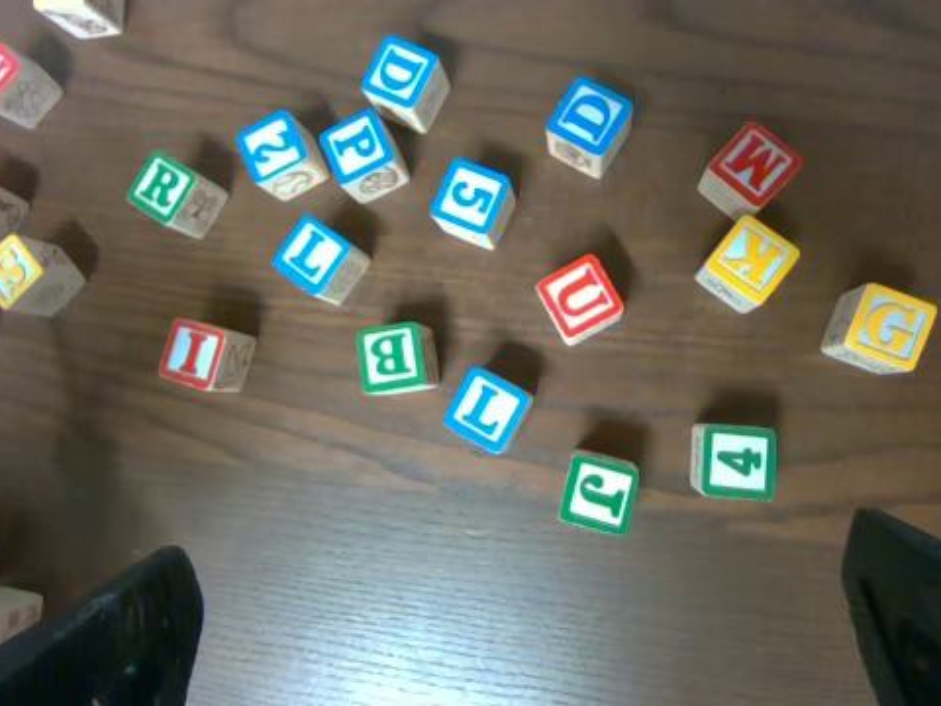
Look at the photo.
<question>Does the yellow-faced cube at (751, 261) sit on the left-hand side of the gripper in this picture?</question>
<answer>No</answer>
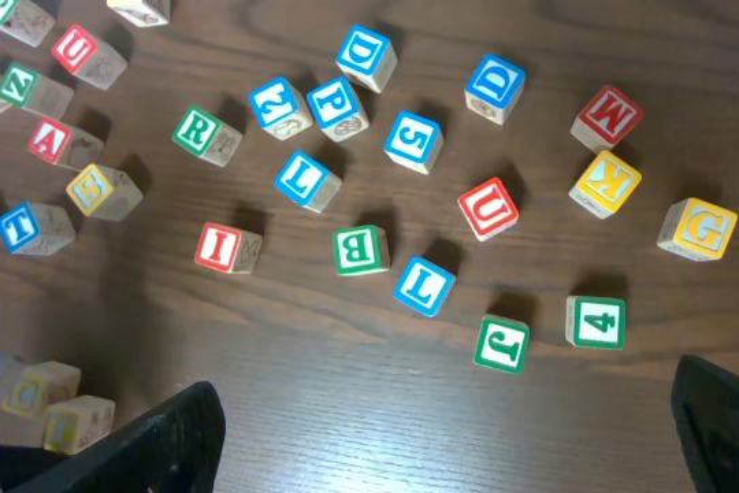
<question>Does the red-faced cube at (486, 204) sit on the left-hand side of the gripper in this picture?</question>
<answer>No</answer>
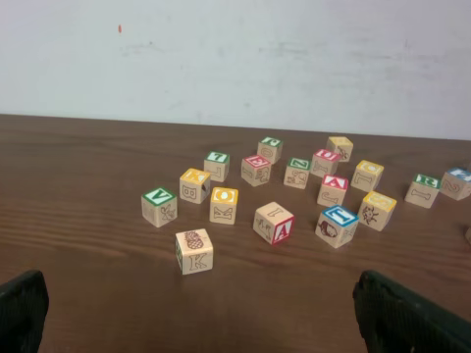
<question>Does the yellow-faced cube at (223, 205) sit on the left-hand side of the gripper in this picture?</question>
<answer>No</answer>
